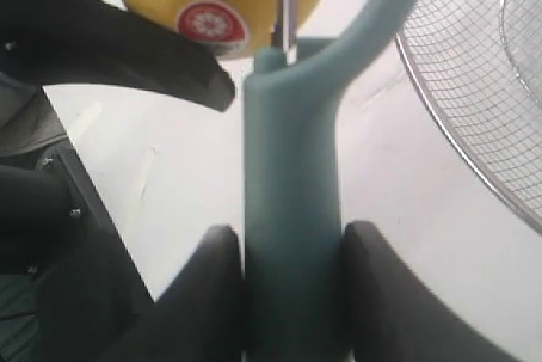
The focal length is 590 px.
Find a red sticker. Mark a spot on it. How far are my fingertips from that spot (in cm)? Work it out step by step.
Where the fingertips would meet: pixel (276, 279), depth ≈ 12.0 cm
Red sticker: pixel (207, 22), depth ≈ 12.9 cm
Forward = object depth − fingertip depth = 12.9 − 12.0 = 0.9 cm
Right of the fingertips ≈ -1.5 cm
Down from the fingertips ≈ -5.4 cm
Total distance = √(forward² + right² + down²) = √(0.9² + (-1.5)² + (-5.4)²) = 5.7 cm
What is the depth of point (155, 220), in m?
0.49
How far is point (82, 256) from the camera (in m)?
0.51
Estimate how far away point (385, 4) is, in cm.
10.5
